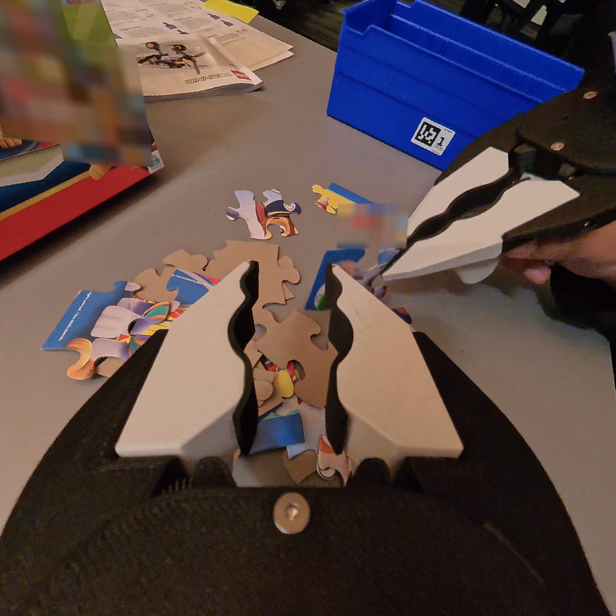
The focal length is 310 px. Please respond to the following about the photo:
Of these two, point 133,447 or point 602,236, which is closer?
point 133,447

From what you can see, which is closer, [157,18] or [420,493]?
[420,493]

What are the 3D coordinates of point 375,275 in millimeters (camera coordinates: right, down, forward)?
(41, -21, 197)

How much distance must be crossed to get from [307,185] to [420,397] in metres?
0.279

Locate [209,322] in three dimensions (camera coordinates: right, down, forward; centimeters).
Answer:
(-3.1, 0.4, 9.6)

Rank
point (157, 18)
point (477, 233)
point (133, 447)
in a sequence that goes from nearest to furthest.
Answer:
point (133, 447) → point (477, 233) → point (157, 18)

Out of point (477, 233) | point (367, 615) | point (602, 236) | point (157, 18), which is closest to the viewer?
point (367, 615)

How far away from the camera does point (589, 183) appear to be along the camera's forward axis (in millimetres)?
160

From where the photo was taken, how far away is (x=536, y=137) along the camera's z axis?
0.182 metres

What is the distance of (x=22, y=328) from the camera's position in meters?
0.175

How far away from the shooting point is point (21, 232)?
0.183 m

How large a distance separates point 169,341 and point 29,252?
189mm

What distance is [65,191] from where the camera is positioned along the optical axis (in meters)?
0.197

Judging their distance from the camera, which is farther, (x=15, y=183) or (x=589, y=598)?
(x=15, y=183)

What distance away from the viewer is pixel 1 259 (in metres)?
0.178

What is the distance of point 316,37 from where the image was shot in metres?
2.515

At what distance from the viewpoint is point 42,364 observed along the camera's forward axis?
0.551 ft

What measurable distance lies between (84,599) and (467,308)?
288mm

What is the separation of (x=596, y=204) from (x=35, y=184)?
0.306 metres

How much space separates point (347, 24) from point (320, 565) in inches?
17.62

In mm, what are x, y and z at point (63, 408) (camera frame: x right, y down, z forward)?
(-128, 52, 160)

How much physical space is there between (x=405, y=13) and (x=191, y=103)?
0.346 m

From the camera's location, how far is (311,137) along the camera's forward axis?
363mm
